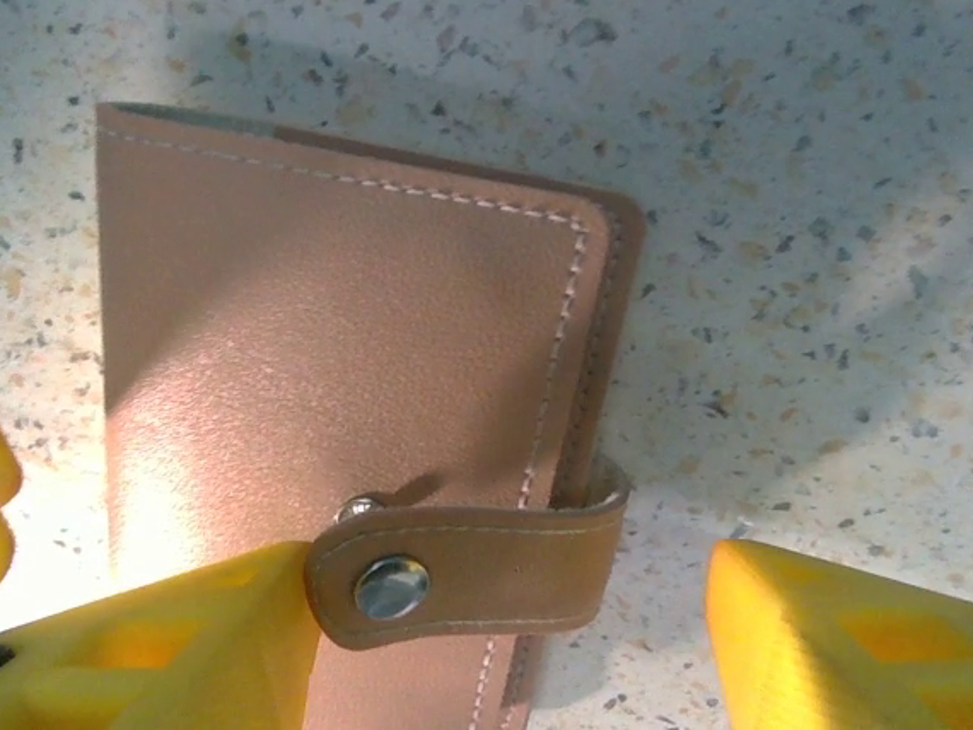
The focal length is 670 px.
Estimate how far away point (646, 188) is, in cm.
9.6
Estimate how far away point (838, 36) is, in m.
0.09
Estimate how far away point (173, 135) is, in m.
0.09
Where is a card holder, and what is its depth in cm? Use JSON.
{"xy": [342, 321], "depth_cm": 8.9}
